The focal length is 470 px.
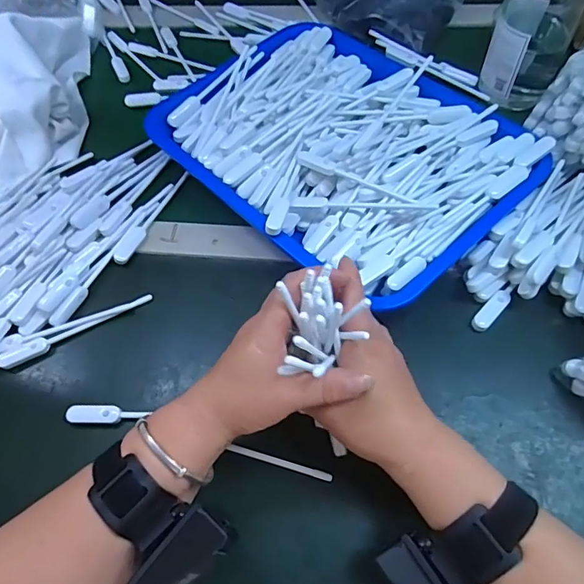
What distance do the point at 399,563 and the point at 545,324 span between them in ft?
0.788

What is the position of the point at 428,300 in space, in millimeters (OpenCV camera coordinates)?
(123, 8, 429)

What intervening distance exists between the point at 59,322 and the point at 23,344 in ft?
0.115

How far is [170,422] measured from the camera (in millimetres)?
303

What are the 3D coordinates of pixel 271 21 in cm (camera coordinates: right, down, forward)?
(-2.9, -37.6, 66.2)

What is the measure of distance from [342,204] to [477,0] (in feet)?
1.271

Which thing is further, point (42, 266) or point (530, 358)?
point (42, 266)

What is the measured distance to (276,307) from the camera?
314 millimetres

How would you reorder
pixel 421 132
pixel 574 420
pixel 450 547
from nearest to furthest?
pixel 450 547 → pixel 574 420 → pixel 421 132

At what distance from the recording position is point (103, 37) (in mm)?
663

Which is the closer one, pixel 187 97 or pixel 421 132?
pixel 421 132

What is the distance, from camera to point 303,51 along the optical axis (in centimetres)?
55.6

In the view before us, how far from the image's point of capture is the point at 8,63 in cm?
58.3

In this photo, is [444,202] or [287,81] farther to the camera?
[287,81]

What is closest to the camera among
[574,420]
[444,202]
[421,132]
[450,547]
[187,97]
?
[450,547]

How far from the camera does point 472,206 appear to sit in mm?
435

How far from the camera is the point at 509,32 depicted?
1.629 feet

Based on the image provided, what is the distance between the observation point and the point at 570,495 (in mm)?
344

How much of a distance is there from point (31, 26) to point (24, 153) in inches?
7.23

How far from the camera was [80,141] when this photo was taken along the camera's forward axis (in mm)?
574

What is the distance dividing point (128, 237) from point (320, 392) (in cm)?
29.2

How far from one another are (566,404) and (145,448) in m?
0.320

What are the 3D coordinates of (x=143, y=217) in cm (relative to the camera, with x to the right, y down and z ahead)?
(-15.5, -7.8, 49.9)
